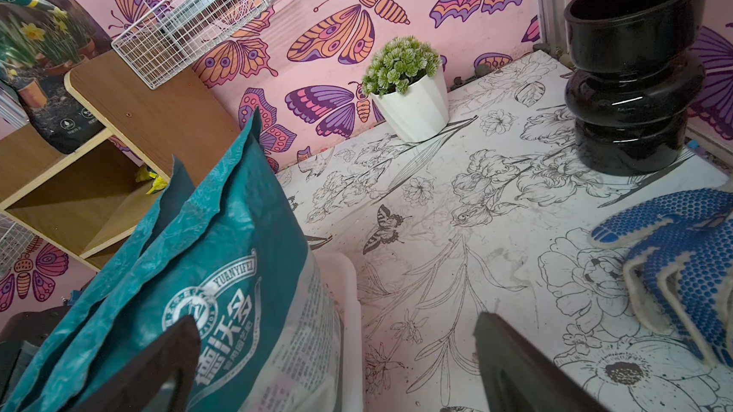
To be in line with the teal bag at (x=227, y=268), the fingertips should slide 2.3 inches to the left.
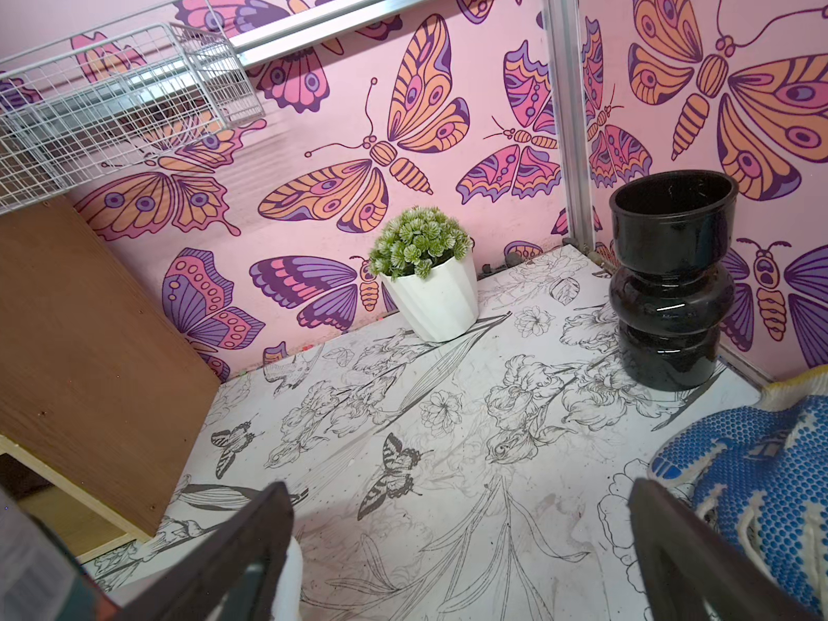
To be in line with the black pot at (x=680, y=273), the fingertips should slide 7.1 inches to the right.
